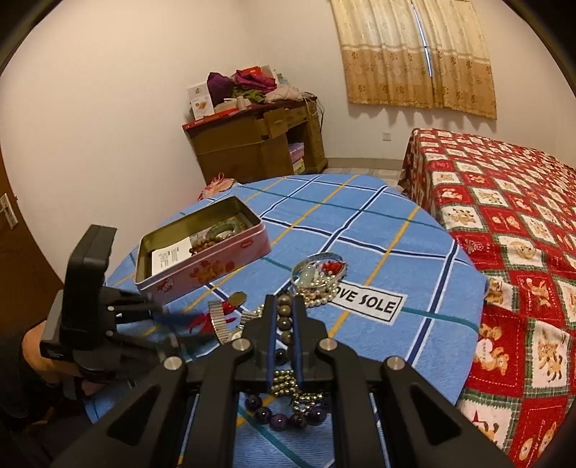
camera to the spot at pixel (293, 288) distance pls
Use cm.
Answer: It's 24.8 cm away.
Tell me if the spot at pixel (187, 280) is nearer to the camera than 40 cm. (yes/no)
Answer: Yes
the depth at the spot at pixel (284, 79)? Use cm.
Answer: The camera is 176.8 cm from the spot at pixel (284, 79).
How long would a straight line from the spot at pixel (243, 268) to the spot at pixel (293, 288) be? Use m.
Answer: I get 0.086 m.
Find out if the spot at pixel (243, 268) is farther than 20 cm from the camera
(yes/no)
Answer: Yes
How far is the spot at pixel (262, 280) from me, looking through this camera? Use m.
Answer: About 0.272 m.
